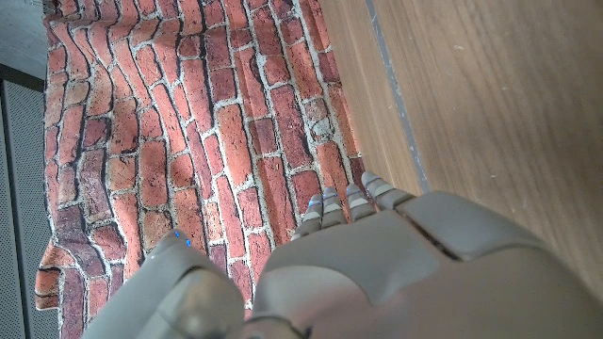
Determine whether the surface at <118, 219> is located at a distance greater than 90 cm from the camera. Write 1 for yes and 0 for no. 0
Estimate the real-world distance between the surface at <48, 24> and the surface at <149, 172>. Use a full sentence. In the real scene, the surface at <48, 24> and the surface at <149, 172> are separated by 64.7 cm, point to point.
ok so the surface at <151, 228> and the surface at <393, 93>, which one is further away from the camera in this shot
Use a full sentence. Between the surface at <151, 228> and the surface at <393, 93>, the more distant from the lens is the surface at <151, 228>.
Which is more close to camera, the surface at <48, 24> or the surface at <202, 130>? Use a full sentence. Between the surface at <48, 24> and the surface at <202, 130>, the one that comes first in depth is the surface at <202, 130>.
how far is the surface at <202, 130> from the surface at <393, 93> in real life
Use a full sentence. The distance separating the surface at <393, 93> and the surface at <202, 130> is roughly 44.3 cm.
